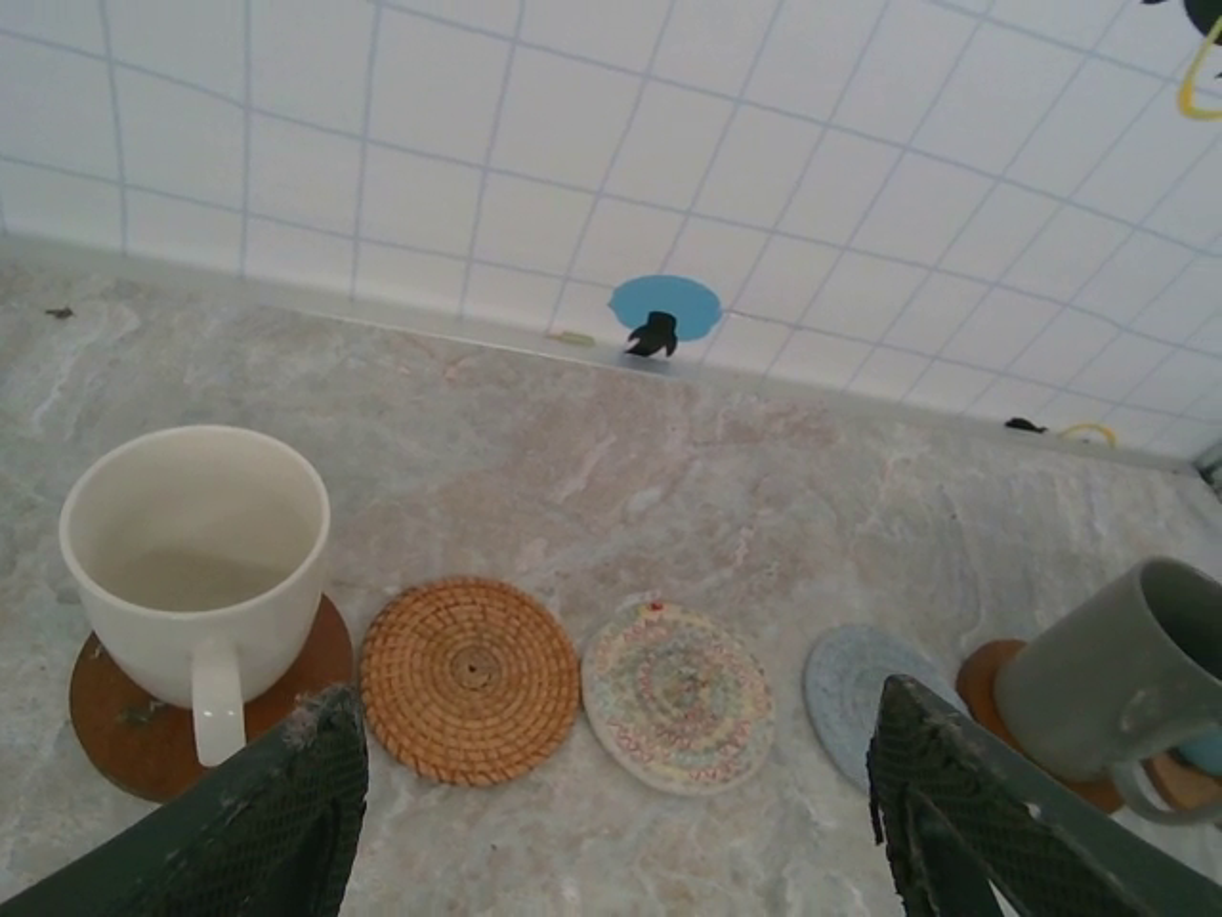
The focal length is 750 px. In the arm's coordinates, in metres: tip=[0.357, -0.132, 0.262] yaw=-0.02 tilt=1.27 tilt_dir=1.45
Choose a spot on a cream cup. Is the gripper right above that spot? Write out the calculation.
Cream cup: pixel (191, 554)
Where the gripper would land: below the picture
Offset right in the picture ≈ -0.118 m
Offset up in the picture ≈ 0.143 m
Picture right, in the arm's axes = (cos(yaw), sin(yaw)) = (cos(-0.02), sin(-0.02)) = (1.000, -0.020)
Picture up, in the arm's axes = (-sin(yaw), cos(yaw)) = (0.020, 1.000)
Move = offset right × picture right + offset up × picture up = -0.118 × (1.000, -0.020) + 0.143 × (0.020, 1.000) = (-0.115, 0.145) m
New position = tip + move = (0.357, -0.132) + (-0.115, 0.145) = (0.242, 0.013) m
Length of the move = √((-0.115)² + 0.145²) = 0.185 m
Lined up (within 0.02 m)? 0.185 ≥ 0.02, so no
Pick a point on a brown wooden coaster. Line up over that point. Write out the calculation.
Brown wooden coaster: pixel (115, 736)
Where the gripper would land: below the picture
Offset right in the picture ≈ -0.128 m
Offset up in the picture ≈ 0.083 m
Picture right, in the arm's axes = (cos(yaw), sin(yaw)) = (cos(-0.02), sin(-0.02)) = (1.000, -0.020)
Picture up, in the arm's axes = (-sin(yaw), cos(yaw)) = (0.020, 1.000)
Move = offset right × picture right + offset up × picture up = -0.128 × (1.000, -0.020) + 0.083 × (0.020, 1.000) = (-0.126, 0.086) m
New position = tip + move = (0.357, -0.132) + (-0.126, 0.086) = (0.231, -0.046) m
Length of the move = √((-0.126)² + 0.086²) = 0.153 m
Lined up before the move (within 0.02 m)? 0.153 ≥ 0.02, so no
